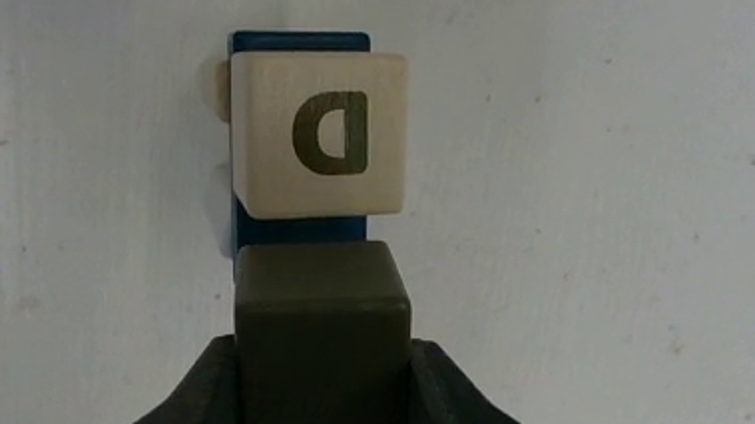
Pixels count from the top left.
Pushing a blind up over this picture from the bottom, which disappears first: the lettered block @ (x=315, y=116) or the dark olive cube @ (x=319, y=309)?
the dark olive cube
Sorting the image centre and the blue block @ (x=250, y=229) by x ascending, which comes first, the object or the centre?
the object
If the items were listed from top to bottom as they appear in the image, would the dark olive cube @ (x=319, y=309) come after the lettered block @ (x=315, y=116)?
yes
